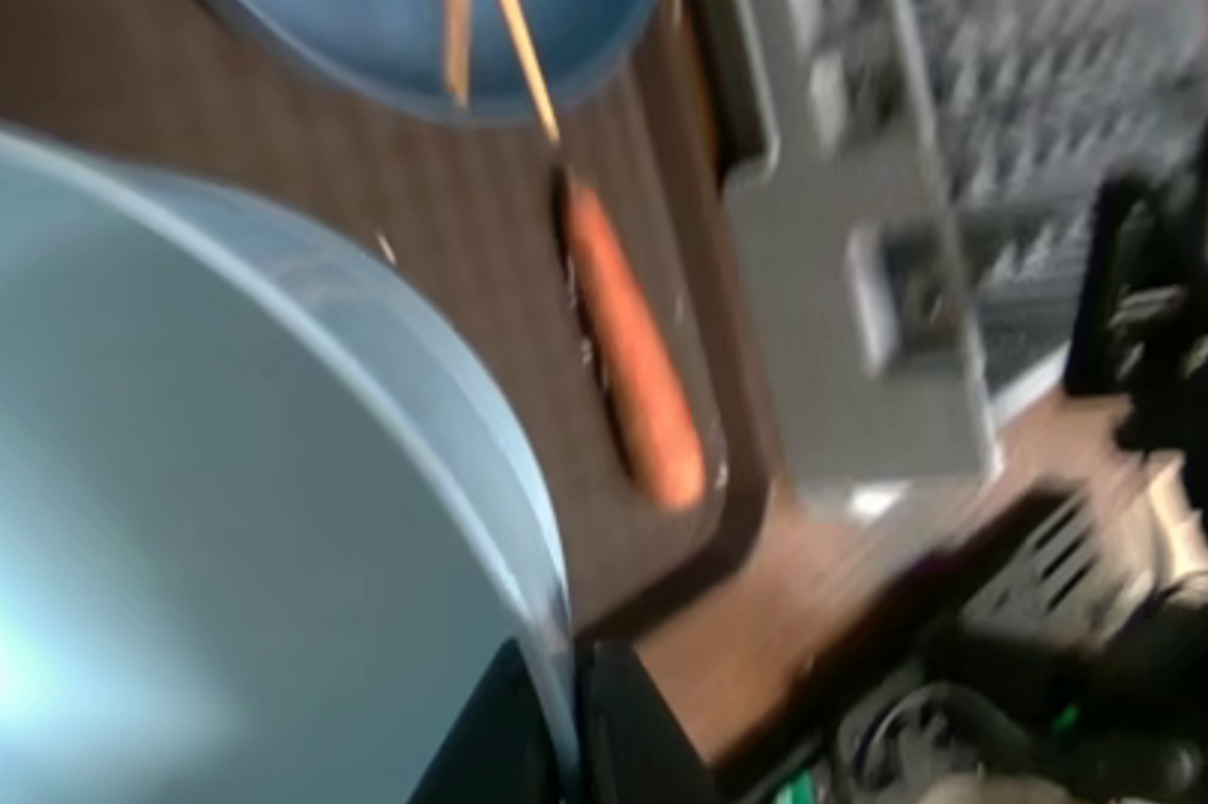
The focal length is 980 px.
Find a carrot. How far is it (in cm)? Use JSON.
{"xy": [650, 399], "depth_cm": 36.8}
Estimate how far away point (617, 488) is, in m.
0.386
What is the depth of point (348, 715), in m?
0.140
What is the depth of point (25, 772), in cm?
14.0
